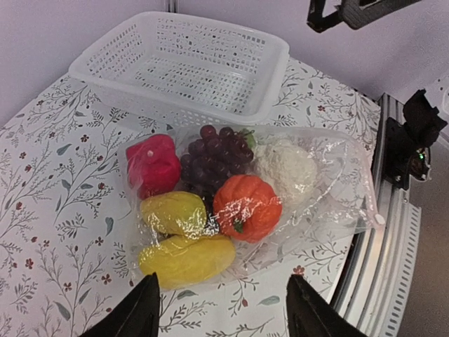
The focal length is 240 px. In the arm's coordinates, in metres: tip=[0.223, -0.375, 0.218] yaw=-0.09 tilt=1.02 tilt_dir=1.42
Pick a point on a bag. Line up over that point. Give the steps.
Bag: pixel (225, 199)
Going straight down, the gripper lands at: (205, 296)
Gap right in the image ≈ 0.015 m
Gap up in the image ≈ 0.098 m
Image right, in the arm's axes = (cos(yaw), sin(yaw)) = (cos(-0.09), sin(-0.09)) = (0.996, -0.090)
Image up, in the arm's axes = (-sin(yaw), cos(yaw)) = (0.090, 0.996)
Move = gap right * image right + gap up * image up = 0.015 * (0.996, -0.090) + 0.098 * (0.090, 0.996) = (0.024, 0.096) m
Target = tip + move = (0.223, -0.375) + (0.024, 0.096) = (0.247, -0.279) m
Distance to move = sqrt(0.024^2 + 0.096^2) = 0.099 m
Lined up already (within 0.02 m)? 0.099 >= 0.02, so no
